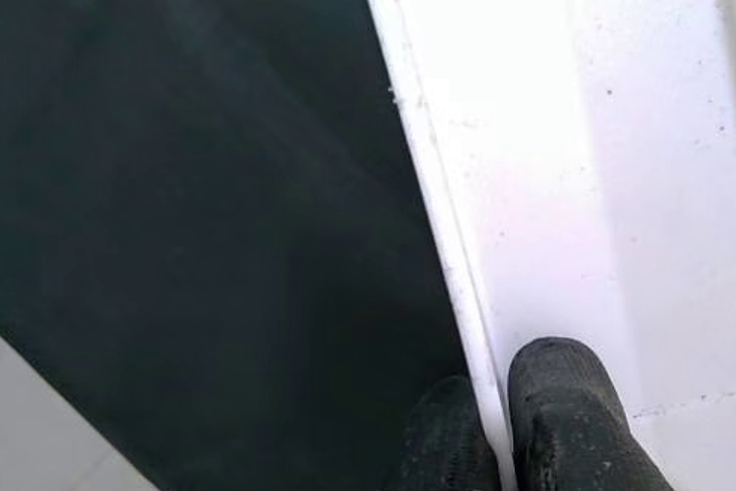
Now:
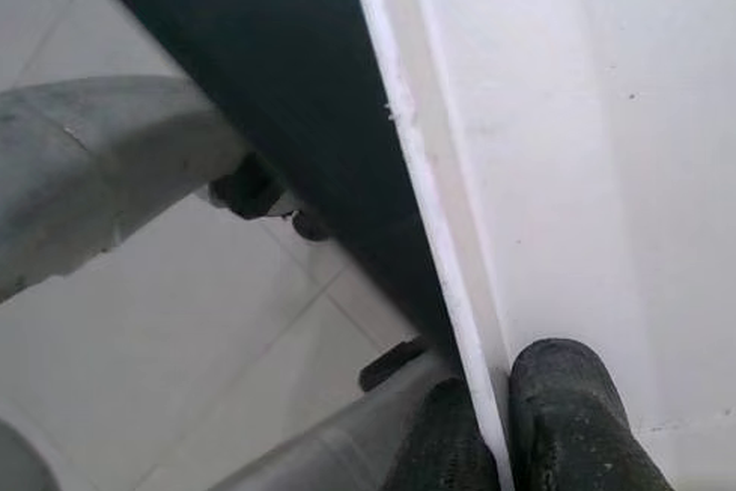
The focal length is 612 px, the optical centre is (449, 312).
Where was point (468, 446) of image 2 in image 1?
on the gripper
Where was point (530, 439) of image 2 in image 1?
on the gripper
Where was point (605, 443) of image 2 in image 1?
on the gripper
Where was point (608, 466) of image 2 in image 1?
on the gripper
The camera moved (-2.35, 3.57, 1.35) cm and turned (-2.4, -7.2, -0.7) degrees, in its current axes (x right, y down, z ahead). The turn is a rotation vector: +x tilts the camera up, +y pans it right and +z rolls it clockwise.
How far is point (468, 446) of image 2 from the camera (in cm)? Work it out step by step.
Same point in image 1: it moves with the camera, so can't triangulate
Estimated depth: about 7.2 cm
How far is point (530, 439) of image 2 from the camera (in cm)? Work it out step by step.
Same point in image 1: it moves with the camera, so can't triangulate
Estimated depth: about 7.2 cm
